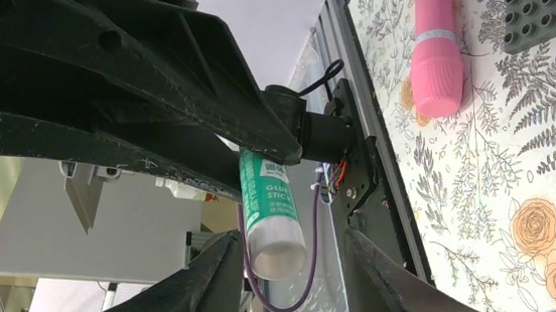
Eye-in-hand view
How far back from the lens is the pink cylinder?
approx. 366 mm
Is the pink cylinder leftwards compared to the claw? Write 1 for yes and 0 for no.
0
